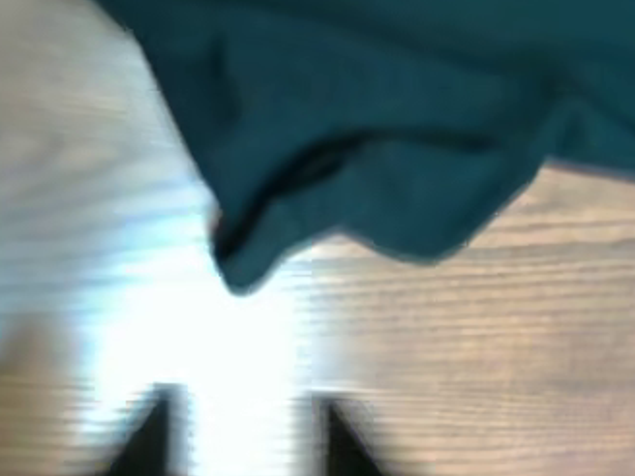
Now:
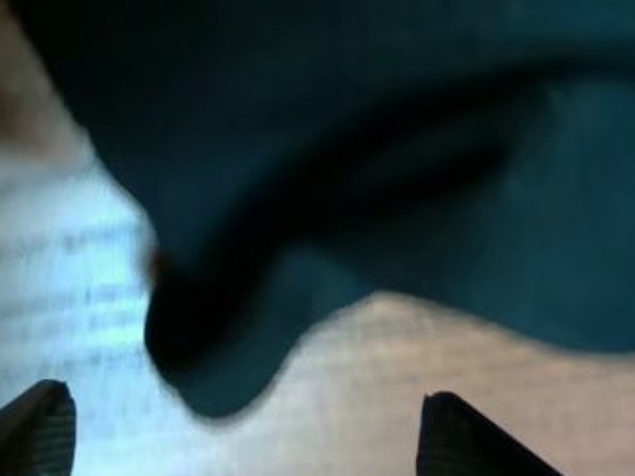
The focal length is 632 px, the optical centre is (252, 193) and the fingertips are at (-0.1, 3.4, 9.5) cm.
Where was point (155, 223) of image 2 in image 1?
[219, 200]
